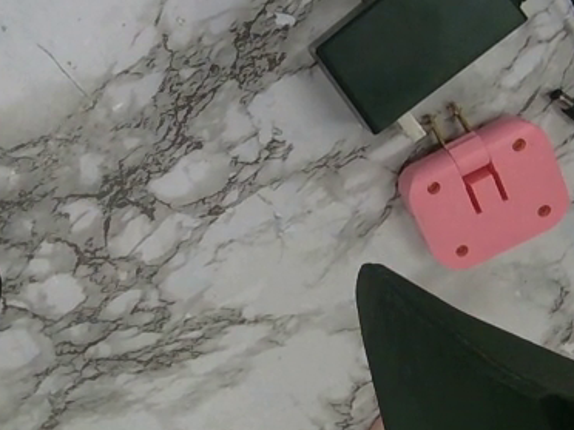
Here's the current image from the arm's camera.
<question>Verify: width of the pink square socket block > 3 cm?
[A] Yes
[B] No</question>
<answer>A</answer>
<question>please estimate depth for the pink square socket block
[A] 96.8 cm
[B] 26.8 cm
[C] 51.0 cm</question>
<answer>B</answer>
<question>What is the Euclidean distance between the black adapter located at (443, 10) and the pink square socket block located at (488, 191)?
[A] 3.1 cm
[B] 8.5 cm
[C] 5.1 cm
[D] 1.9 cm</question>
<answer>B</answer>
